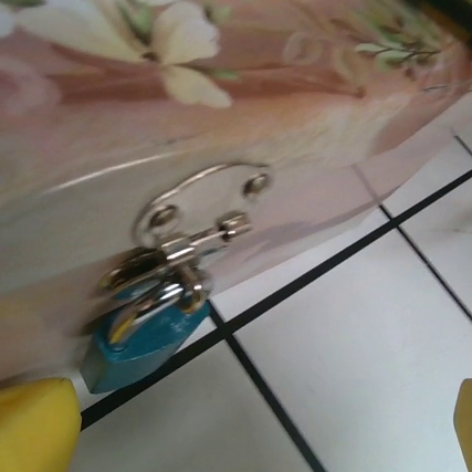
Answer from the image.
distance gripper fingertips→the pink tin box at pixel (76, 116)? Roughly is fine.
7 centimetres.
